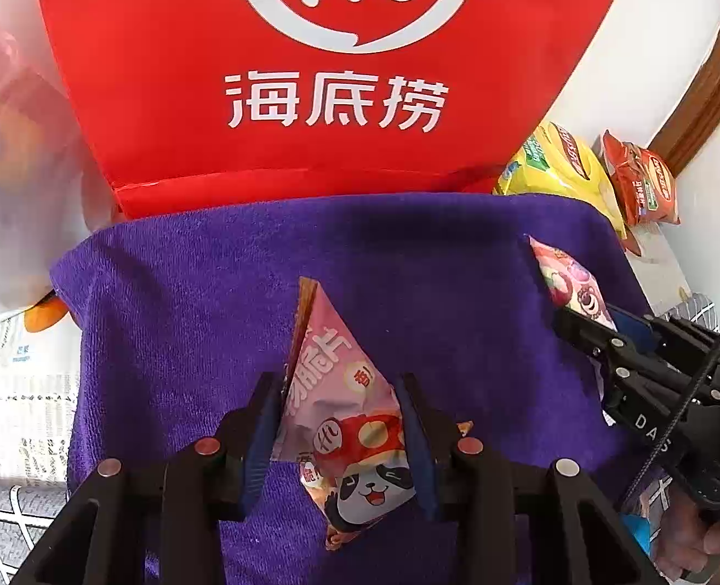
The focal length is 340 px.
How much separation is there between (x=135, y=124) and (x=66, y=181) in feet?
0.199

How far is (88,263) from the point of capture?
12.0 cm

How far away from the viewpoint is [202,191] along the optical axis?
14.7cm

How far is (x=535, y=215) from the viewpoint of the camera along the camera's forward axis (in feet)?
0.679

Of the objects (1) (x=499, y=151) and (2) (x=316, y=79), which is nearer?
(2) (x=316, y=79)

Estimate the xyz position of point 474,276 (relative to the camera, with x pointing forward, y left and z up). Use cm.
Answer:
(19.7, -7.0, 1.0)

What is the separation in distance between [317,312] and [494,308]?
12.0 centimetres

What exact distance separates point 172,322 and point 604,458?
265 millimetres

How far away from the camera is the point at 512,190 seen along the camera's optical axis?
214mm

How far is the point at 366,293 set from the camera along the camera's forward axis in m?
0.177

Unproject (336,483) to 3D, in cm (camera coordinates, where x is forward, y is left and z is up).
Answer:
(10.0, 0.7, -6.4)

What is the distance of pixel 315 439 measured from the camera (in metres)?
0.100

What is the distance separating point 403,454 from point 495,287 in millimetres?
133

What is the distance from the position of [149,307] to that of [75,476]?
0.282ft

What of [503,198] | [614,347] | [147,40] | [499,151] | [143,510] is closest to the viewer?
[143,510]

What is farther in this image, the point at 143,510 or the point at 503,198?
the point at 503,198

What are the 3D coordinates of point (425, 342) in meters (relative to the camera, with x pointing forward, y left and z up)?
(0.173, -0.034, -0.026)

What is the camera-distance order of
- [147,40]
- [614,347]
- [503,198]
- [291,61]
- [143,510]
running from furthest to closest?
[503,198], [614,347], [291,61], [147,40], [143,510]

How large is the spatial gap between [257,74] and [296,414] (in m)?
0.124

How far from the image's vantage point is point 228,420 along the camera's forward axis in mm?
82

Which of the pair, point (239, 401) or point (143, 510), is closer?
point (143, 510)

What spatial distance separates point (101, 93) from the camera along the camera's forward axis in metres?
0.084

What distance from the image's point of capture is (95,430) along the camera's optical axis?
93mm
